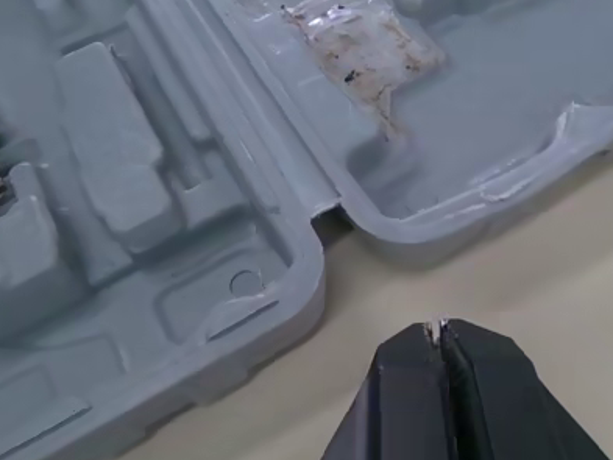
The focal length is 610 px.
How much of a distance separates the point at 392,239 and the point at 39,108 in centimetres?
11.8

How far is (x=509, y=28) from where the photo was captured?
0.596 ft

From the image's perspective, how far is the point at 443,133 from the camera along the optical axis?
16.8 centimetres

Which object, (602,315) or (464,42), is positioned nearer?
(602,315)

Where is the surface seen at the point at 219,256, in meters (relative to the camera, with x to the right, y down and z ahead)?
(-0.021, 0.007, 0.156)

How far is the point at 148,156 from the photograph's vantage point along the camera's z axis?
0.158m

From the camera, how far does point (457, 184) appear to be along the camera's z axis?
0.521ft

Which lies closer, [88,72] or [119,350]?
[119,350]

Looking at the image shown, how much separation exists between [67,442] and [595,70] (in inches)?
6.40

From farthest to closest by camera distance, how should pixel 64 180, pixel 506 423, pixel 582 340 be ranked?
1. pixel 64 180
2. pixel 582 340
3. pixel 506 423

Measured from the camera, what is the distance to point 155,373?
123 millimetres

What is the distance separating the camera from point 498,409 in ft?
0.214

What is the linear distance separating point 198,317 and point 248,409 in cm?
2.5

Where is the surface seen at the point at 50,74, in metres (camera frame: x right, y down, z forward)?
(-0.076, -0.046, 0.197)

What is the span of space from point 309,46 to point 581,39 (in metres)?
0.080

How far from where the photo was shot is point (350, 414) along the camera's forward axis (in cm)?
7.1

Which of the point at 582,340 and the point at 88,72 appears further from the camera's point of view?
the point at 88,72

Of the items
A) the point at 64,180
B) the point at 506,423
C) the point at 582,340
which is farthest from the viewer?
the point at 64,180

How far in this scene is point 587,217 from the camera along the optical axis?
150mm

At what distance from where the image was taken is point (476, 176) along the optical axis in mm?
159

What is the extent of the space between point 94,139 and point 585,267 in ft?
0.420

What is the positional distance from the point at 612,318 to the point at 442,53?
0.300 ft

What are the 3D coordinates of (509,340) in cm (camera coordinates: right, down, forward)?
(2.8, 1.5, 8.0)
